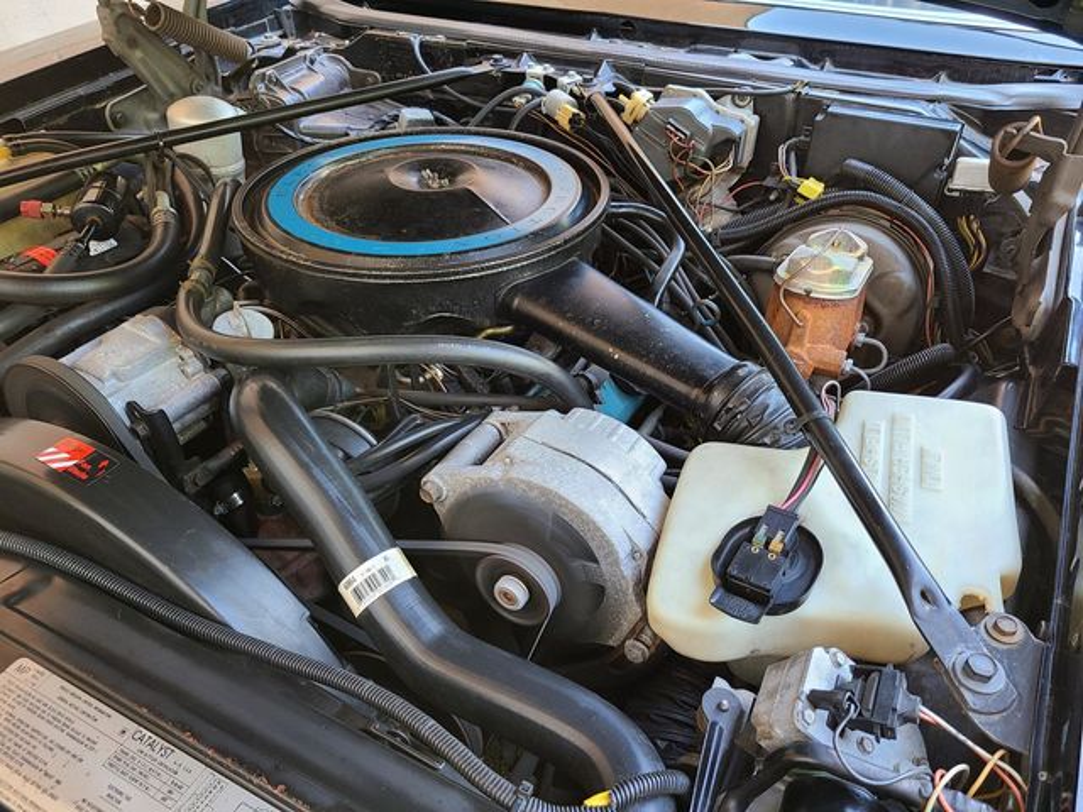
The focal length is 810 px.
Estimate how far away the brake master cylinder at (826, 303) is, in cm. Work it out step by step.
Edges: (839, 228), (805, 378)
Real size ≈ 16.2 cm
Size in pixels = √((839 − 805)² + (378 − 228)²) = 154 px
Depth = focal length × real size / size in pixels = 810 × 16.2 / 154 = 85.2 cm
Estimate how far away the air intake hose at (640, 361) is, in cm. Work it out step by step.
Edges: (528, 281), (805, 443)
Real size ≈ 30.2 cm
Size in pixels = √((805 − 528)² + (443 − 281)²) = 321 px
Depth = focal length × real size / size in pixels = 810 × 30.2 / 321 = 76.2 cm
